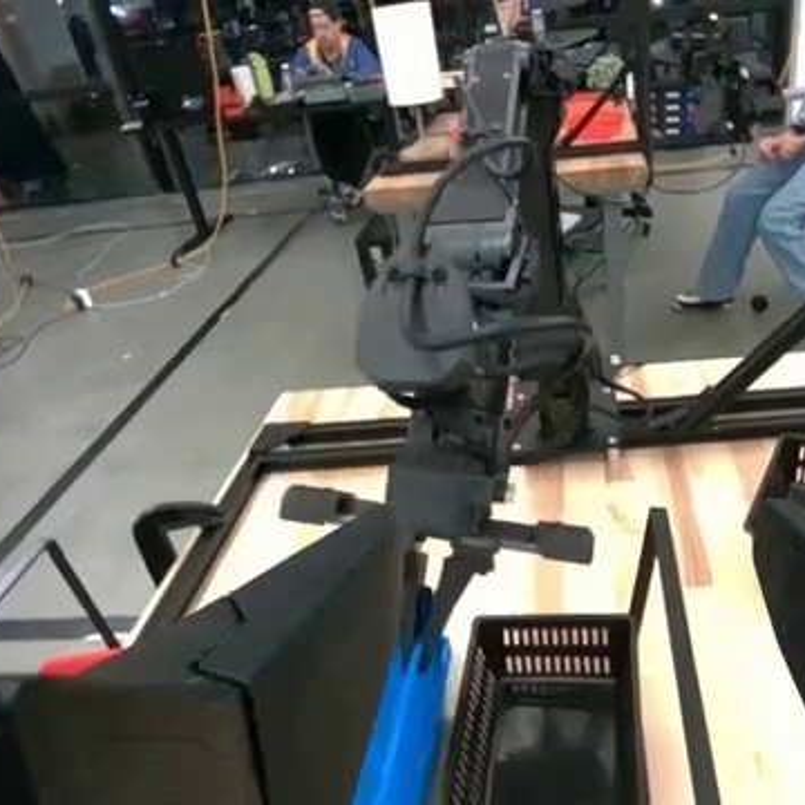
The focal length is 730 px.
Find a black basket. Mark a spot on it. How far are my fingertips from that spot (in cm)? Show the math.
Where the fingertips would meet: at (577, 536), depth ≈ 11.0 cm
Black basket: at (544, 745), depth ≈ 48.7 cm
Forward = object depth - fingertip depth = 48.7 - 11.0 = 37.7 cm
Right of the fingertips ≈ 1.3 cm
Down from the fingertips ≈ 20.8 cm
Total distance = √(forward² + right² + down²) = √(37.7² + 1.3² + 20.8²) = 43.1 cm
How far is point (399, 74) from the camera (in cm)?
204.1
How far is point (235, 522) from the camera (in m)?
0.785
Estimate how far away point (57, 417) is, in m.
2.862
